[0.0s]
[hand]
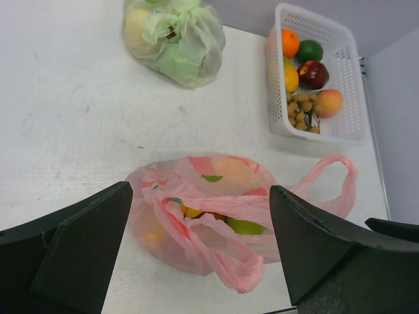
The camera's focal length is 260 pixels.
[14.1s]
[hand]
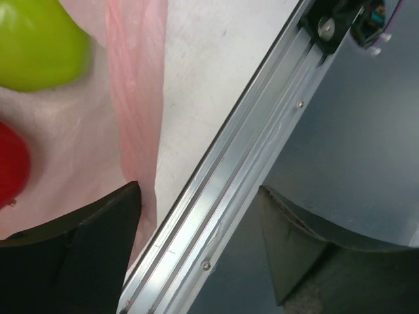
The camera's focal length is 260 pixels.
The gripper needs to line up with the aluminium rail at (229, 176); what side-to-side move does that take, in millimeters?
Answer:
29mm to the right
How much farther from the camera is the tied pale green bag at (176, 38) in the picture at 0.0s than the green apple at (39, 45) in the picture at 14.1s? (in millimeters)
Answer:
351mm
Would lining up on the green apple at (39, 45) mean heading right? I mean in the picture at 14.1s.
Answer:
No
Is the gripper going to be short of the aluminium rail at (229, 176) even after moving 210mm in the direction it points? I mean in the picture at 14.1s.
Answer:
No
